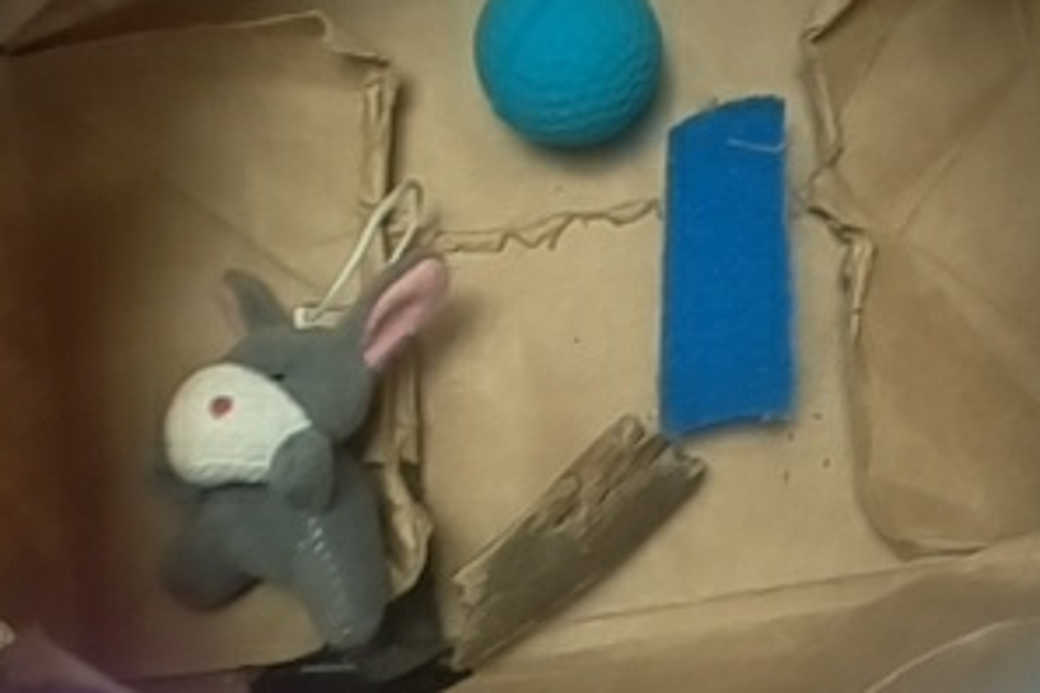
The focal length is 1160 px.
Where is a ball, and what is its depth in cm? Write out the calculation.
Location: (569, 29)
Endpoints: (477, 52), (660, 52)
Apparent size = 660 - 477 = 183 px
Physical size ≈ 3.9 cm
Depth = focal length · physical size / apparent size = 1160 · 3.9 / 183 = 24.7 cm
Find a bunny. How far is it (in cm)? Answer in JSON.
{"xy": [264, 421], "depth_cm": 22.3}
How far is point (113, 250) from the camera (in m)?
0.276
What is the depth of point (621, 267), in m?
0.274
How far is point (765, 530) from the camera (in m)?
0.269
